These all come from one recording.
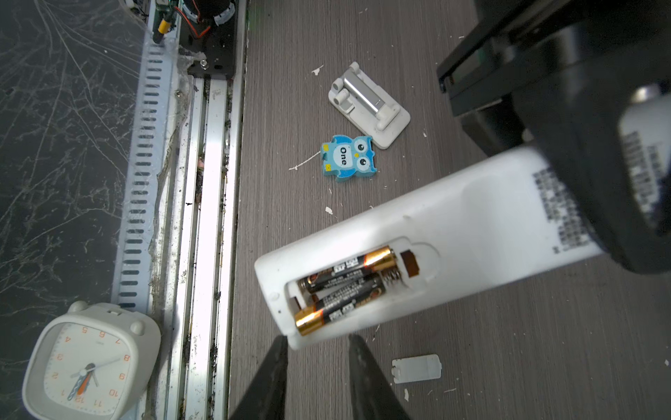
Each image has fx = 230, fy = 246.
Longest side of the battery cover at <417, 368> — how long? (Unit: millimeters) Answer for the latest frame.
I'd guess 65 mm.
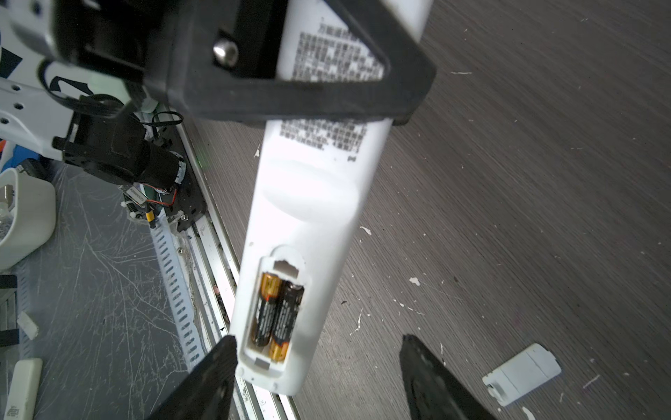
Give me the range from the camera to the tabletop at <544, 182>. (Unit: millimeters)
The depth is 238 mm.
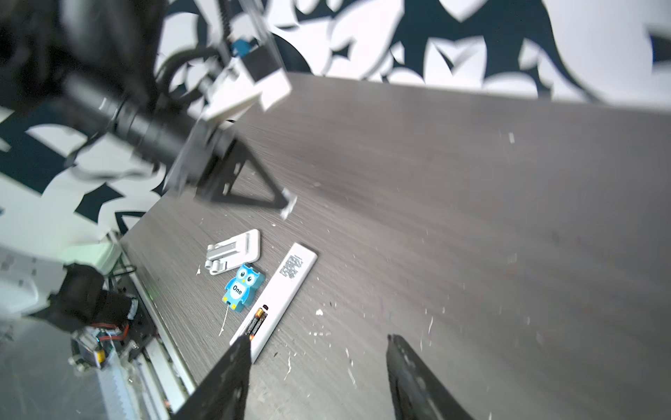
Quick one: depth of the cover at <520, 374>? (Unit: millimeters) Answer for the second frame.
Somewhere near 213 mm.
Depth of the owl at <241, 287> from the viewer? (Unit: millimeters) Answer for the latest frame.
Approximately 408 mm.
